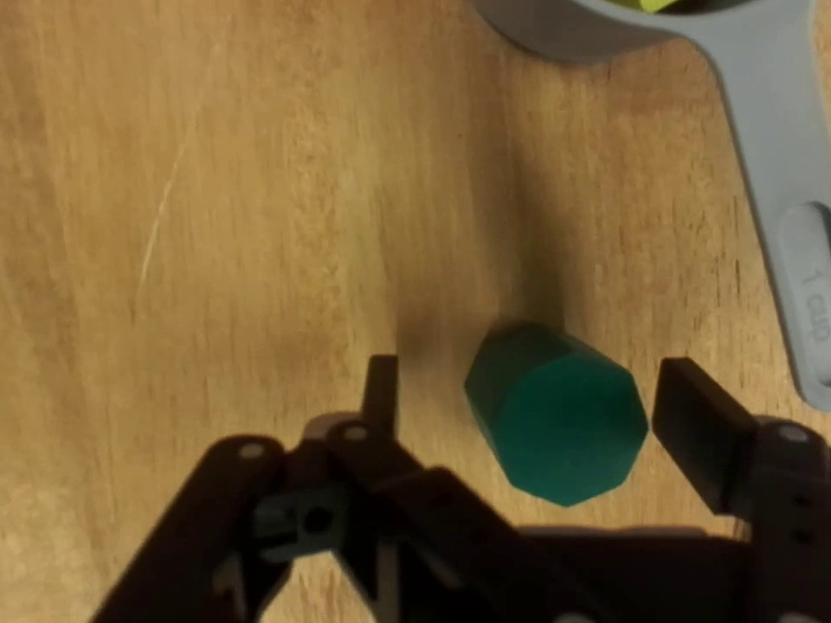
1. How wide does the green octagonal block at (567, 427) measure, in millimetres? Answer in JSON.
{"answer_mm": 50}
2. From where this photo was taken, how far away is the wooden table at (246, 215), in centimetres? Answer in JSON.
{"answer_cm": 17.7}
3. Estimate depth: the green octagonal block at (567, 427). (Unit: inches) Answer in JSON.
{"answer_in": 5.9}
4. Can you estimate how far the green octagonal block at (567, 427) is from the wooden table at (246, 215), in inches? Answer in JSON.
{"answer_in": 4.0}
